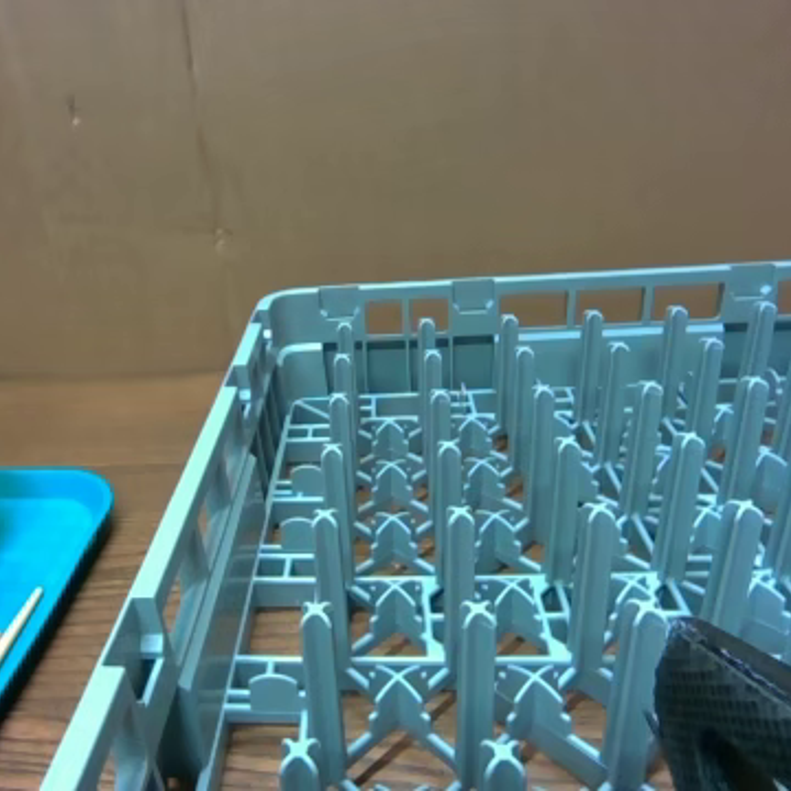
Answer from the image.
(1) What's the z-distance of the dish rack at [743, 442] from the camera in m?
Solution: 0.359 m
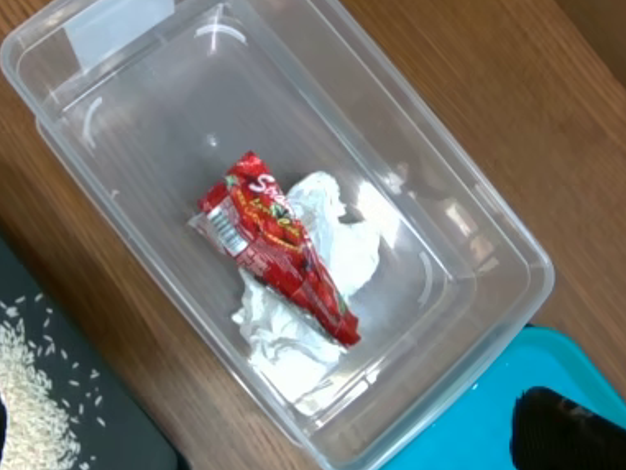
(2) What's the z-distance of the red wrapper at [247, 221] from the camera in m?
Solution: 0.338 m
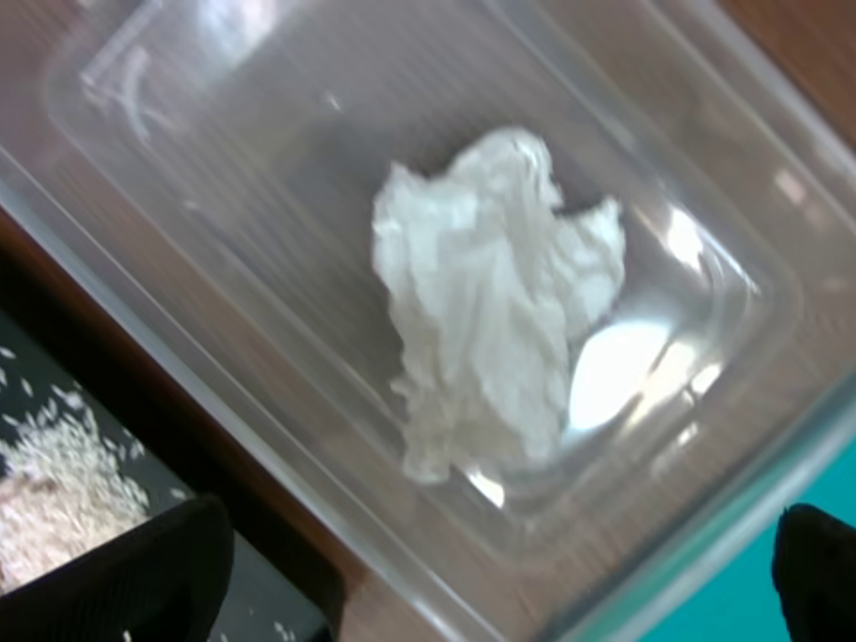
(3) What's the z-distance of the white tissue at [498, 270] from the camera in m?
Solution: 0.220 m
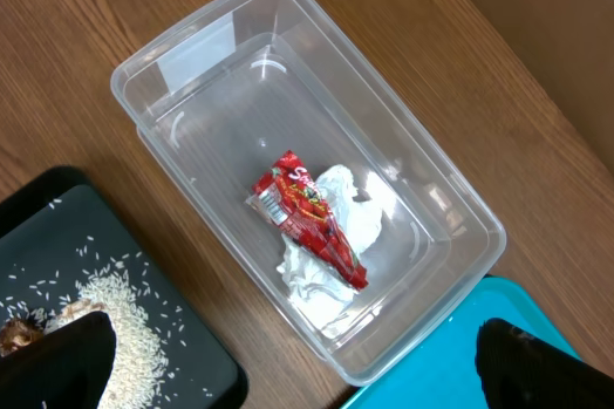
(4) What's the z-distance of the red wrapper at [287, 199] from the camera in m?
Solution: 0.337 m
